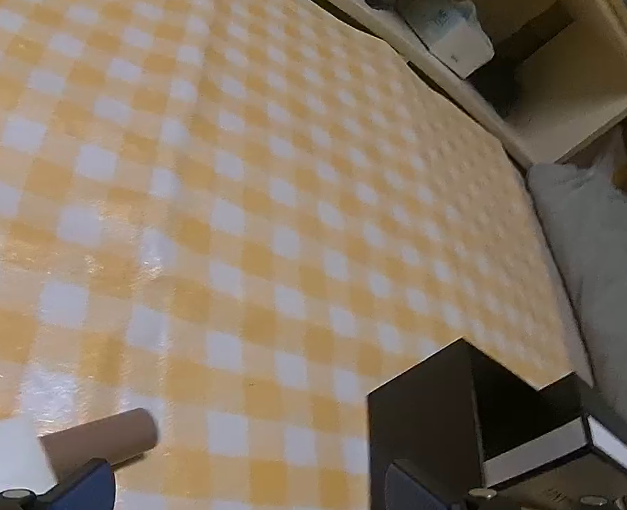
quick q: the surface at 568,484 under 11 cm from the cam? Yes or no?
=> No
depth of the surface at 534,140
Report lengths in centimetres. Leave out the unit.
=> 83.2
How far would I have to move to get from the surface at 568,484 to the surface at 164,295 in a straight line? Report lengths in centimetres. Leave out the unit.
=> 26.0
